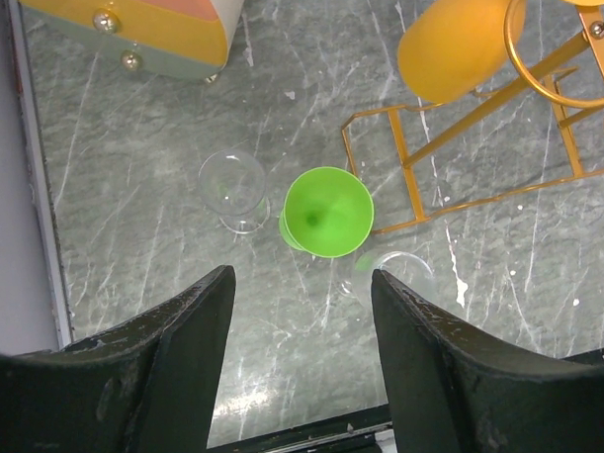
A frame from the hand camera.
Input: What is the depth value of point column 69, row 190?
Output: About 0.487 meters from the camera.
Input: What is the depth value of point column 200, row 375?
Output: About 0.111 meters from the camera.
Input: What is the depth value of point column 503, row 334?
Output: About 0.536 meters from the camera.
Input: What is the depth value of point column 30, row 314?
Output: About 0.457 meters from the camera.
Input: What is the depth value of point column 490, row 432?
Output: About 0.063 meters from the camera.
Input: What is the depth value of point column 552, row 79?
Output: About 0.569 meters from the camera.
